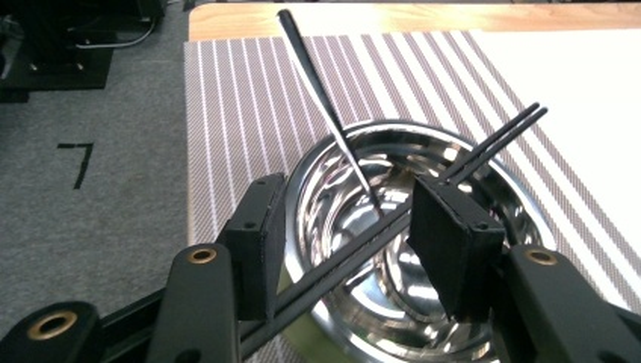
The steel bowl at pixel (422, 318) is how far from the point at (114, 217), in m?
~0.956 m
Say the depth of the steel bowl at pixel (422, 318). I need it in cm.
~17.2 cm
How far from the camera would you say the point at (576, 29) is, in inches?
~15.2 in
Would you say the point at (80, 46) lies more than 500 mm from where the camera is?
yes
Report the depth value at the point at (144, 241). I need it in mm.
~869 mm
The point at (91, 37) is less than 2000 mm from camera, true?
yes
